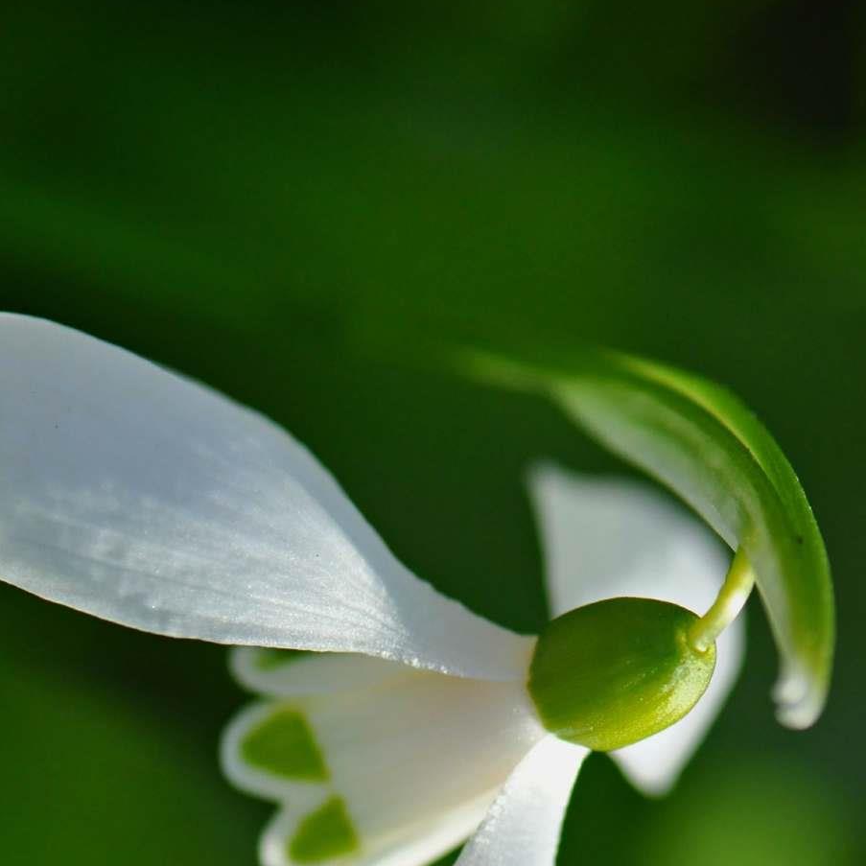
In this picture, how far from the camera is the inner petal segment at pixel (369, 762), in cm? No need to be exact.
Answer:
~9 cm
